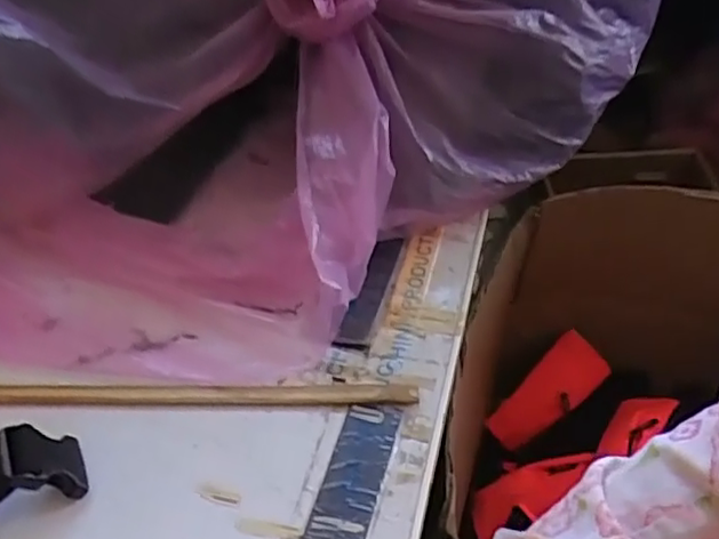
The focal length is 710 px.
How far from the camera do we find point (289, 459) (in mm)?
488

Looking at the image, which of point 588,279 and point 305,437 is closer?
point 305,437

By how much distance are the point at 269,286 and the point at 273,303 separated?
14 millimetres

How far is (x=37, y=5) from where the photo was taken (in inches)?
25.80

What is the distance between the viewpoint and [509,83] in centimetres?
60.3

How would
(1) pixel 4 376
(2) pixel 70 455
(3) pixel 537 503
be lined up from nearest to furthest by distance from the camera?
(2) pixel 70 455
(1) pixel 4 376
(3) pixel 537 503

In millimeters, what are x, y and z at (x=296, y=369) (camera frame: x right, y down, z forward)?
(-47, 75, 532)

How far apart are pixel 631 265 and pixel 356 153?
2.247ft

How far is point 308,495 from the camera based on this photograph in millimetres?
469

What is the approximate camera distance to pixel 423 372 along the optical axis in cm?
53.3

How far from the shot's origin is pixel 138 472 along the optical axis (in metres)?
0.487

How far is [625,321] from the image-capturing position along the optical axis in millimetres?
1174

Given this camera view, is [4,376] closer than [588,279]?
Yes

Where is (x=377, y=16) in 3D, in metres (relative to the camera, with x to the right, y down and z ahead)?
(0.016, -0.213, 0.596)

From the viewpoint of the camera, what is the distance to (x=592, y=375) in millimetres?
1213

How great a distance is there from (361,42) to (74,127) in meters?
0.246

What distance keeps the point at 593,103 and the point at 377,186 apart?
22.1cm

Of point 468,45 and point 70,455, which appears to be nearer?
point 70,455

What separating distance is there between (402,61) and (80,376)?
36.1cm

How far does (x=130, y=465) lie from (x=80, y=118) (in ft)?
0.924

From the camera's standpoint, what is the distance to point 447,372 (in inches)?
20.80

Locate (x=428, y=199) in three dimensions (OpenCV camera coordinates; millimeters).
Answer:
(58, -59, 595)

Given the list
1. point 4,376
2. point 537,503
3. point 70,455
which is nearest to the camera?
point 70,455
